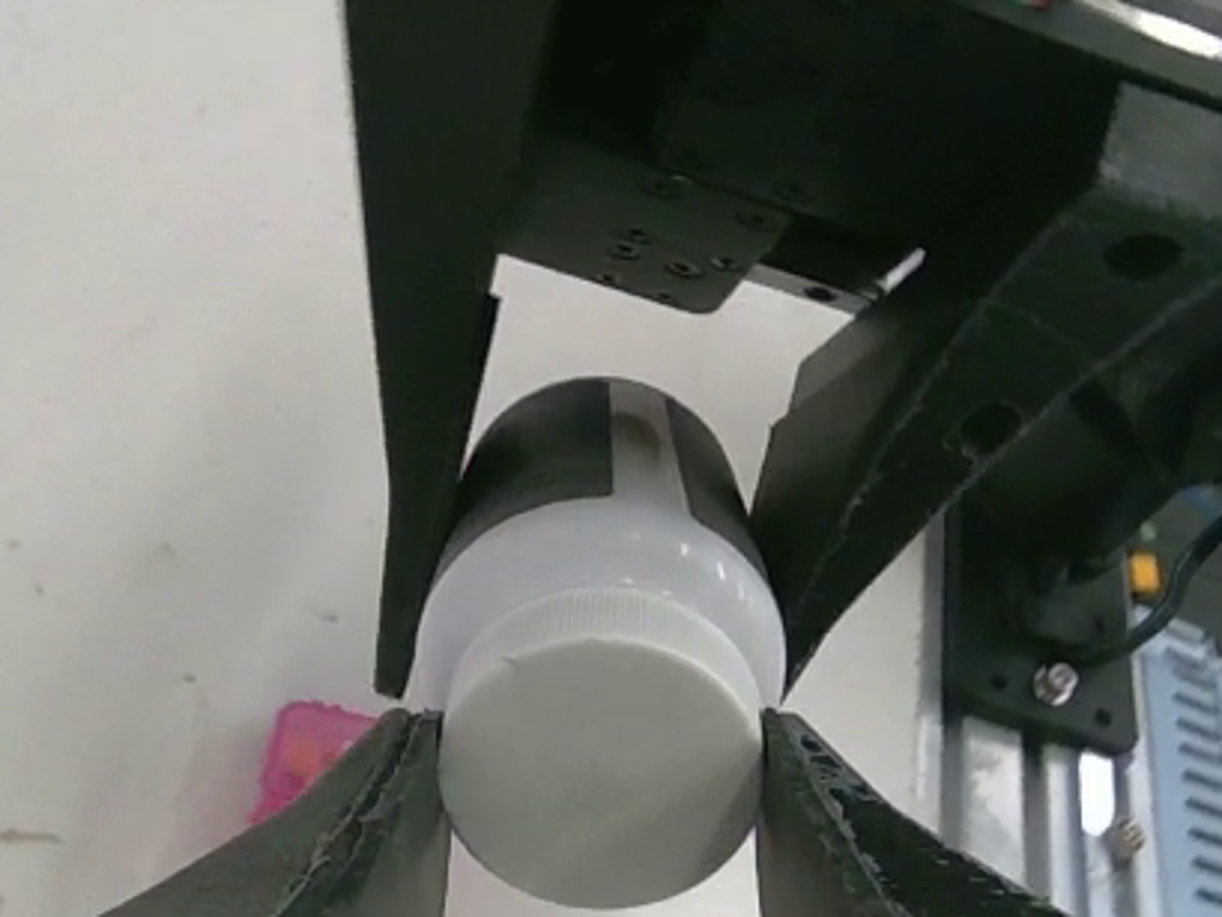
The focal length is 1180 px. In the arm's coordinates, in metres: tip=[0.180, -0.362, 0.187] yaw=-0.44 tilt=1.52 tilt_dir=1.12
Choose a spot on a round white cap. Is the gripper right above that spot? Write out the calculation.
Round white cap: pixel (599, 766)
Spot straight below the gripper: (605, 739)
Error right in the image ≈ -0.003 m
Error up in the image ≈ -0.009 m
Image right, in the arm's axes = (cos(yaw), sin(yaw)) = (cos(-0.44), sin(-0.44)) = (0.905, -0.426)
Image up, in the arm's axes = (-sin(yaw), cos(yaw)) = (0.426, 0.905)
Move = error right * image right + error up * image up = -0.003 * (0.905, -0.426) + (-0.009) * (0.426, 0.905) = (-0.007, -0.007) m
Goal = tip + move = (0.180, -0.362) + (-0.007, -0.007) = (0.173, -0.369) m
Distance to move = sqrt((-0.007)^2 + (-0.007)^2) = 0.010 m
Lined up (within 0.02 m)? 0.010 < 0.02, so yes
